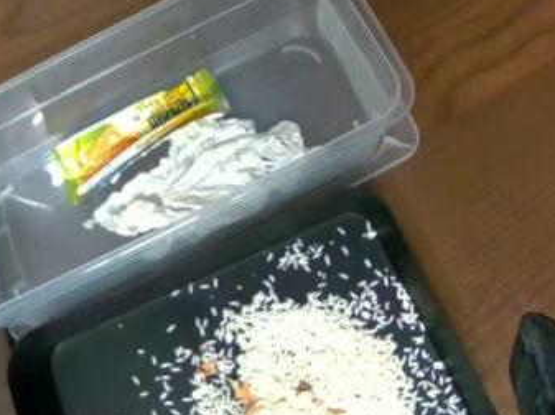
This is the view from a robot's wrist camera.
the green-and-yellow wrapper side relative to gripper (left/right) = Left
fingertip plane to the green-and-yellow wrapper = 28.9 cm
